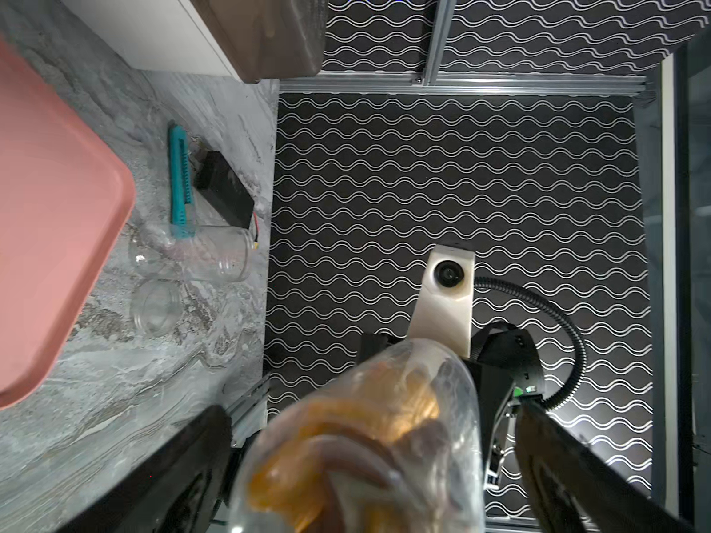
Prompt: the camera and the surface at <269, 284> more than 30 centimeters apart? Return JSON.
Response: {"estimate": true}

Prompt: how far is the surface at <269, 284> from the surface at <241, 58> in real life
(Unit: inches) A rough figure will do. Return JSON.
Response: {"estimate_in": 22}

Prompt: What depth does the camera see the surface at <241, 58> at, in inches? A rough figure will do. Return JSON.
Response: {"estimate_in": 12}

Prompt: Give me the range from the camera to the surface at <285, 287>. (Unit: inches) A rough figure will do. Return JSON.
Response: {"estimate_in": 31}

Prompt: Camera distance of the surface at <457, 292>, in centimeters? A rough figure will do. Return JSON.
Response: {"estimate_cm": 22}

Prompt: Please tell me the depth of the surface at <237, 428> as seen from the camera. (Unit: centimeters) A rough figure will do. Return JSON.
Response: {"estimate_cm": 63}

